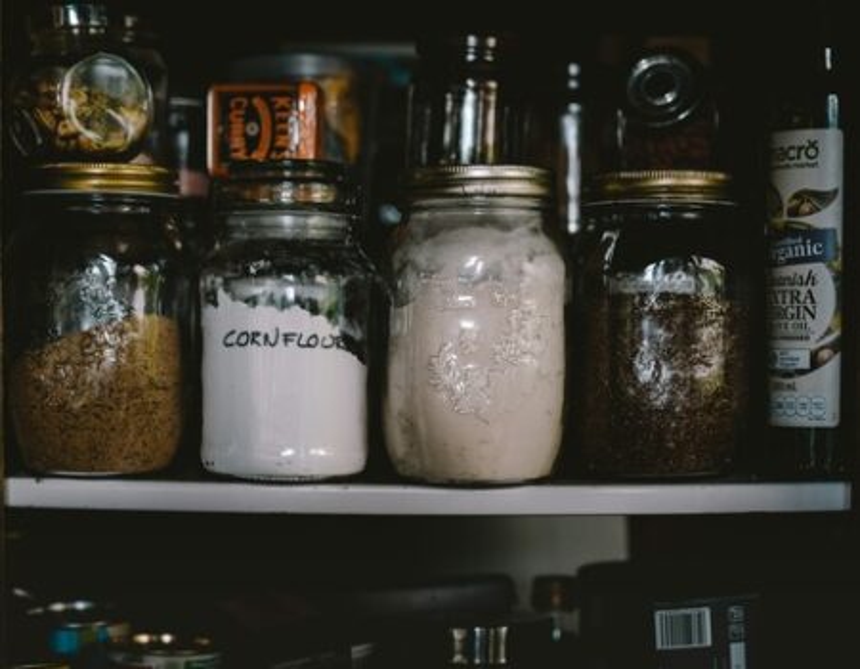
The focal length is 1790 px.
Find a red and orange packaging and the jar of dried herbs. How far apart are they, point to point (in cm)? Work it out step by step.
Red and orange packaging: at (264, 125), depth ≈ 106.3 cm
Jar of dried herbs: at (94, 323), depth ≈ 99.9 cm
Offset across the image ≈ 14.8 cm
Depth offset = 106.3 − 99.9 = 6.4 cm
Distance = √(offset across the image² + depth offset²) = √(14.8² + 6.4²) = 16.1 cm
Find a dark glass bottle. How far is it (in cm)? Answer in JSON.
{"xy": [807, 266], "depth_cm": 101.7}
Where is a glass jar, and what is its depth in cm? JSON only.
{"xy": [476, 331], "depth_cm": 97.7}
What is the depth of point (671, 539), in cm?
129.3
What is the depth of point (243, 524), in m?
1.316
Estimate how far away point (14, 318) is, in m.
1.013
